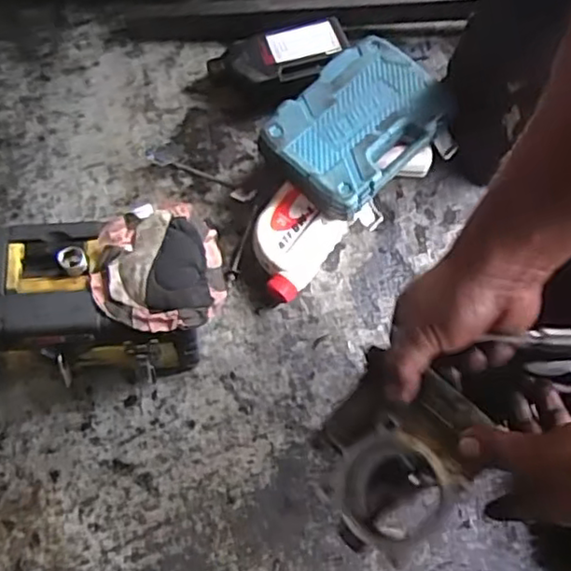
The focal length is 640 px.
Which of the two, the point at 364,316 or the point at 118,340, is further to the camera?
the point at 364,316

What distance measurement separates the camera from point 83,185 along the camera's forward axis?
41.56 inches

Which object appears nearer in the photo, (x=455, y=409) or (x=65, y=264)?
(x=455, y=409)

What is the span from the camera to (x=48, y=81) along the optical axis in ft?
3.667

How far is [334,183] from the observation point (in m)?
0.958

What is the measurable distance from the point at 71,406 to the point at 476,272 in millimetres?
685

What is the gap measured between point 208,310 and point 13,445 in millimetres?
361

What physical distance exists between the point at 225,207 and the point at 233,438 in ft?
1.222

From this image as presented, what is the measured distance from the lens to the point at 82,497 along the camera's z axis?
0.877 m

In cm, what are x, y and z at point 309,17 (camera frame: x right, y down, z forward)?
(4.0, -46.3, 113.9)

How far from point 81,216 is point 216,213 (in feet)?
0.726

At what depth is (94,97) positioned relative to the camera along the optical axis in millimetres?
1114

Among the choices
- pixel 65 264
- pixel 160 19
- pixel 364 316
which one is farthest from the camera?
pixel 160 19

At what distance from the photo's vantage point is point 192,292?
80.9 centimetres

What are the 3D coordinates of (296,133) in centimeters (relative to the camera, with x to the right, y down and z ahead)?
(1.6, -23.1, 99.7)

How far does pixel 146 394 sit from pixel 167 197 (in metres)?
0.333

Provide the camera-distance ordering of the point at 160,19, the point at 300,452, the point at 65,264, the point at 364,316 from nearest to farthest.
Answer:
the point at 65,264 < the point at 300,452 < the point at 364,316 < the point at 160,19

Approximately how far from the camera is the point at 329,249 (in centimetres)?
102.2

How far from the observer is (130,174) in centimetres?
107.1

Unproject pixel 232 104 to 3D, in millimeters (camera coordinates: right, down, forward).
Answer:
(-93, -316, 1135)

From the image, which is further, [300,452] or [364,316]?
[364,316]

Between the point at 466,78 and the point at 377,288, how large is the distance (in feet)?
1.170

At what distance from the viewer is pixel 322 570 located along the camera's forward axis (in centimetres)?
86.7
